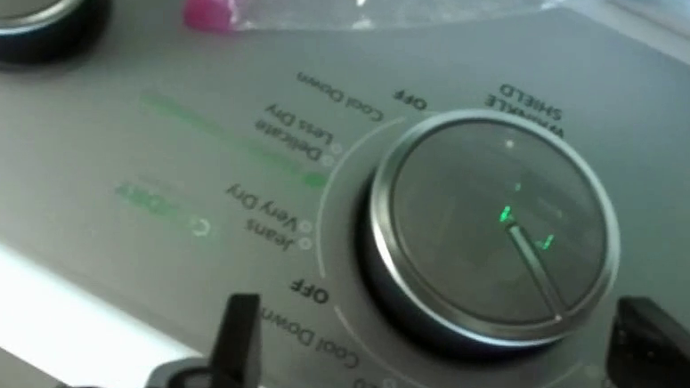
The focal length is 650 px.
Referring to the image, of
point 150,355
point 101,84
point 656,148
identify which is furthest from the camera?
point 656,148

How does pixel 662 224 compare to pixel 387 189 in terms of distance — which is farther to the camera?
pixel 662 224

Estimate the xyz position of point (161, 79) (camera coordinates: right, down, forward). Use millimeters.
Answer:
(-54, -34, 194)

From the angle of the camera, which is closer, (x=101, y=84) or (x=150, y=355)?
(x=150, y=355)

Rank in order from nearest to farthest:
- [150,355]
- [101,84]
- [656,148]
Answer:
[150,355] < [101,84] < [656,148]

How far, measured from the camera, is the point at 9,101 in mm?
183

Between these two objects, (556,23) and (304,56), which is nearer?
(304,56)

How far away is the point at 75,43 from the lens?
193 millimetres

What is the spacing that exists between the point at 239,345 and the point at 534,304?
0.243 feet

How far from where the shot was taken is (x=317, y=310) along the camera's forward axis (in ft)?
0.561

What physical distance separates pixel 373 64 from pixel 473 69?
0.032 meters

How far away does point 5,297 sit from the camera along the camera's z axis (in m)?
0.175

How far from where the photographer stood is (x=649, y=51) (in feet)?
0.769

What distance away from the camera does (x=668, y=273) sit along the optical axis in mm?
194

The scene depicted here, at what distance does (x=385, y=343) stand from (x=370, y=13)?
101 mm

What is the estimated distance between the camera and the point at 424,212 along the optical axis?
165 mm

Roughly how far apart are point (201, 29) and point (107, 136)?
46mm

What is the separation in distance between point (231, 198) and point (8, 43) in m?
0.074

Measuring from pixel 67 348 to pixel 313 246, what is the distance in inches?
2.97

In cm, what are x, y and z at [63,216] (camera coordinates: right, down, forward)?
(-7.5, 0.6, 17.1)

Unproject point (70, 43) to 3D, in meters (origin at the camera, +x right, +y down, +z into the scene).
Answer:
(-0.080, -0.044, 0.191)

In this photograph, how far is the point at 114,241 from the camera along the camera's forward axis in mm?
170

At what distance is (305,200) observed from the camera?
0.184 m
